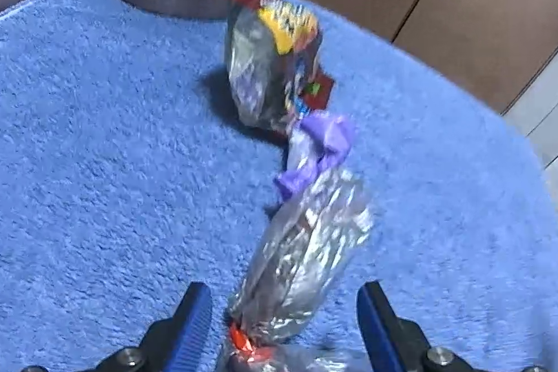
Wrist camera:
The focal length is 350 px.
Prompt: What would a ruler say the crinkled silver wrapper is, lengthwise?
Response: Maybe 7.8cm.

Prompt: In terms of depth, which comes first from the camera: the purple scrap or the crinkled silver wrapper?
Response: The crinkled silver wrapper, by the look of it.

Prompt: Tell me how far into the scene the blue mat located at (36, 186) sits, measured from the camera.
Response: Estimated at 13.9cm.

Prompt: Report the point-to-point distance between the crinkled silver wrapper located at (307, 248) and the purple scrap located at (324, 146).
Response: Somewhere around 7.1cm.

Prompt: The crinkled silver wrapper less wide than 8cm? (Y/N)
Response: Y

